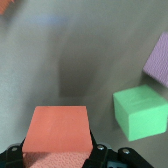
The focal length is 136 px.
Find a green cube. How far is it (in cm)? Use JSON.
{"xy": [140, 112], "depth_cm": 18.6}
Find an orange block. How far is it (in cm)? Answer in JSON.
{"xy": [56, 127], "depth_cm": 12.5}
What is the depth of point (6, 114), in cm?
23.8
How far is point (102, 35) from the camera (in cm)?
19.0
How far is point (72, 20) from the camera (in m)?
0.177
